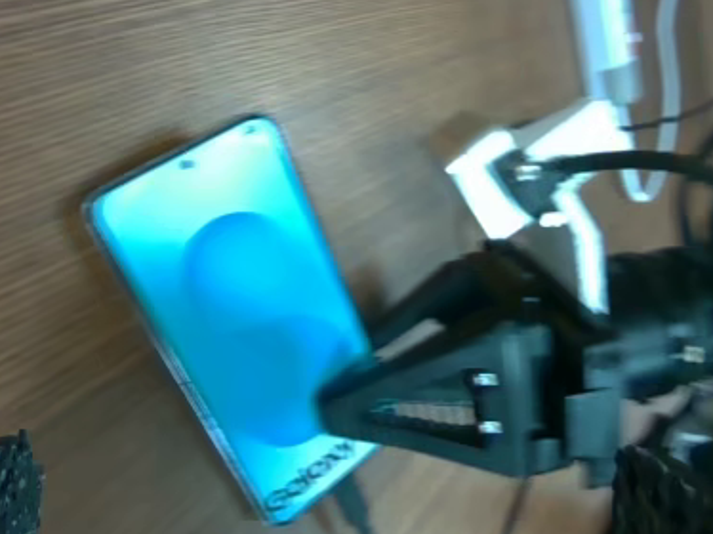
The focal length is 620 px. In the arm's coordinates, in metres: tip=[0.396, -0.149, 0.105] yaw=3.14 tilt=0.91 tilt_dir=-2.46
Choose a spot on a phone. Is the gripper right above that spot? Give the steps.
Phone: pixel (204, 225)
Going straight down, the gripper lands at: (44, 389)
Offset right in the picture ≈ 0.043 m
Offset up in the picture ≈ 0.050 m
Picture right, in the arm's axes = (cos(yaw), sin(yaw)) = (cos(3.14), sin(3.14)) = (-1.000, 0.002)
Picture up, in the arm's axes = (-sin(yaw), cos(yaw)) = (-0.002, -1.000)
Move = offset right * picture right + offset up * picture up = 0.043 * (-1.000, 0.002) + 0.050 * (-0.002, -1.000) = (-0.043, -0.050) m
Goal = tip + move = (0.396, -0.149) + (-0.043, -0.050) = (0.353, -0.199) m
Distance to move = sqrt((-0.043)^2 + (-0.050)^2) = 0.066 m
Lined up (within 0.02 m)? 0.066 >= 0.02, so no
